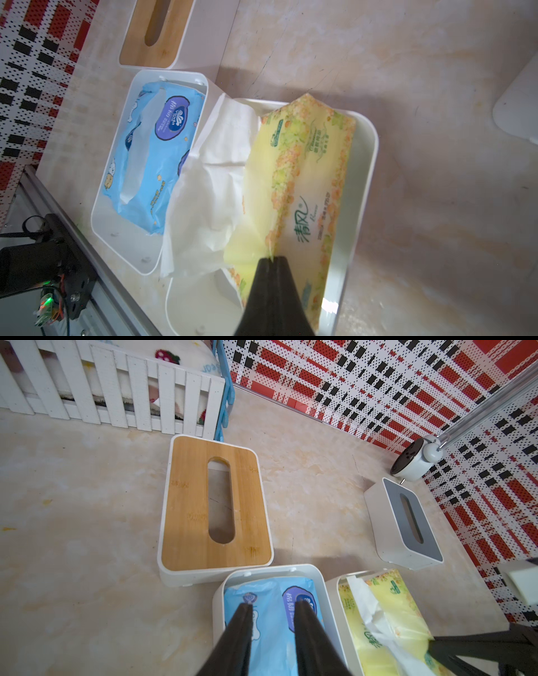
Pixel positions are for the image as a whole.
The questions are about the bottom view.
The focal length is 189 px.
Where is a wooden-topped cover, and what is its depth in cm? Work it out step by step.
Pixel: (189, 502)
Edge pixels: (162, 512), (264, 501)
Size in the image = √((264 - 162)² + (512 - 501)²) = 103 px
Physical size ≈ 12.1 cm
Distance from the camera = focal length · physical size / size in the image = 189 · 12.1 / 103 = 22.2 cm
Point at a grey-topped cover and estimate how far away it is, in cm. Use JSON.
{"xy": [408, 514], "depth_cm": 42.0}
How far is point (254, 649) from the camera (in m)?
0.167
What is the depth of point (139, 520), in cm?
23.4
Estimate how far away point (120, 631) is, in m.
0.181
